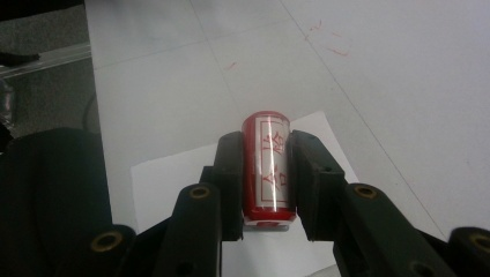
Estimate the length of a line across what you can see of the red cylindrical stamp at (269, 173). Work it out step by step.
Physical span ≈ 4.5 cm
Edges: (268, 111), (270, 226)
Span in pixels = √((270 - 268)² + (226 - 111)²) = 115 px
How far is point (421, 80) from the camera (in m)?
0.222
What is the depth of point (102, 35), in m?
0.243
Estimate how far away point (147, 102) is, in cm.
20.8
